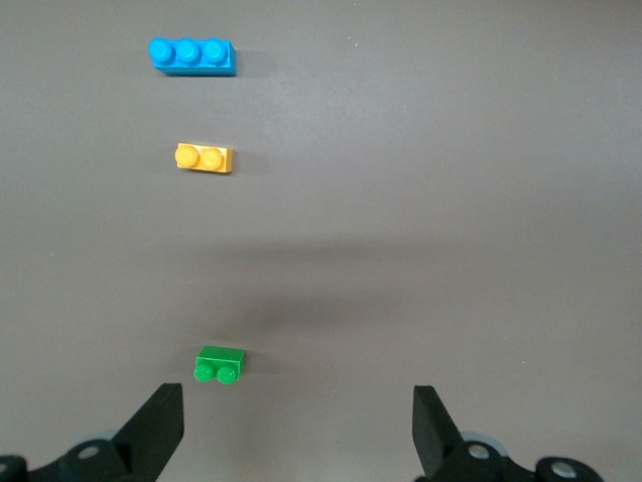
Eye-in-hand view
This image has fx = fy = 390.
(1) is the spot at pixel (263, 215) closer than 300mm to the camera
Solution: No
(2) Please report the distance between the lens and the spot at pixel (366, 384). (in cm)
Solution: 60.6cm
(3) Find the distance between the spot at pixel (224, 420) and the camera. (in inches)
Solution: 24.1in
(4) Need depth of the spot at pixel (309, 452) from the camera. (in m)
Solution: 0.627m
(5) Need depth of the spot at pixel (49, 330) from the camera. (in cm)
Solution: 57.7cm
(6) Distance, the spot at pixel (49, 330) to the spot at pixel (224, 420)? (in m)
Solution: 0.295m
